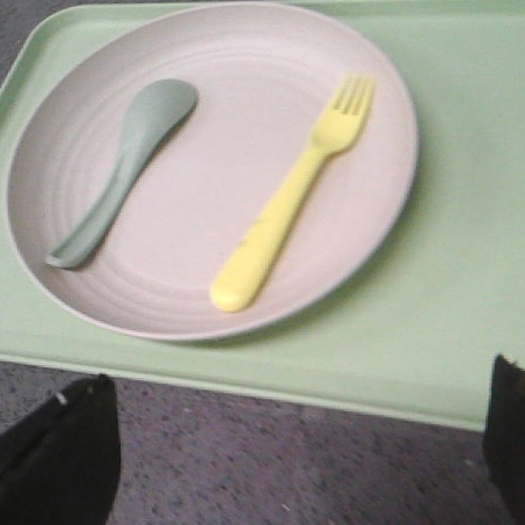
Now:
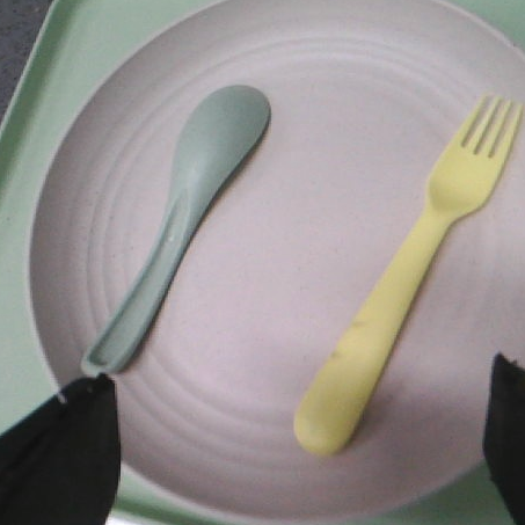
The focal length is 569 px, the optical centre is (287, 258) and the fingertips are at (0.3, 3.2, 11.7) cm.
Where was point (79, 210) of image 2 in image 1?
[48, 163]
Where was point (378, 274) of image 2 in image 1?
[275, 194]
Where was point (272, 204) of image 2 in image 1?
[198, 156]
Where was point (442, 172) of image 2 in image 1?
[320, 126]
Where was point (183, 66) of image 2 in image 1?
[132, 66]
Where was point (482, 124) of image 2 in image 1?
[348, 93]
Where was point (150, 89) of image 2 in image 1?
[105, 82]
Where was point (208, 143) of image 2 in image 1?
[149, 116]
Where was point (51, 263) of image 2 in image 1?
[25, 199]
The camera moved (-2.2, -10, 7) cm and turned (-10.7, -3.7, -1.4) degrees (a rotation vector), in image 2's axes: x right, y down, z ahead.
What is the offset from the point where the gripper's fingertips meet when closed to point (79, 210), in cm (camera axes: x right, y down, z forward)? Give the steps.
Same point in image 1: (48, 163)
Lens distortion: small
Corrected for the turn = (48, 163) rotated by (10.7, 3.7, 1.4) degrees = (83, 47)
Parallax in y = 47 - 210 = -163 px
Pixels from centre = 47 - 258 = -211 px
Depth = (focal length * move down - pixels from centre * move ahead) / parallax = (569 * (-10) - (-211) * 7) / (-163) = (-5690 - (-1477)) / (-163) = -4213 / (-163) = 25.8 cm
Right of the camera = (x - centre x) * depth / focal length = (79 - 287) * 25.8 / 569 = -9.4 cm
Down from the camera = (y - centre y) * depth / focal length = (210 - 258) * 25.8 / 569 = -2.2 cm
From the fingertips = (right, down, depth) - fingertips = (-9.4, -2.2, 25.8) - (0.3, 3.2, 11.7) = (-9.7, -5.4, 14.1) cm
Would closing now pinch that exact spot? no
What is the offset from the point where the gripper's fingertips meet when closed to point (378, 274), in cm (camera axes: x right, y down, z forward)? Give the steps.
Same point in image 1: (275, 194)
Lens distortion: small
Corrected for the turn = (275, 194) rotated by (10.7, 3.7, 1.4) degrees = (315, 83)
Parallax in y = 83 - 274 = -191 px
Pixels from centre = 83 - 258 = -175 px
Depth = (focal length * move down - pixels from centre * move ahead) / parallax = (569 * (-10) - (-175) * 7) / (-191) = (-5690 - (-1225)) / (-191) = -4465 / (-191) = 23.4 cm
Right of the camera = (x - centre x) * depth / focal length = (378 - 287) * 23.4 / 569 = 3.7 cm
Down from the camera = (y - centre y) * depth / focal length = (274 - 258) * 23.4 / 569 = 0.7 cm
From the fingertips = (right, down, depth) - fingertips = (3.7, 0.7, 23.4) - (0.3, 3.2, 11.7) = (3.4, -2.5, 11.7) cm
Would closing now pinch that exact spot? no
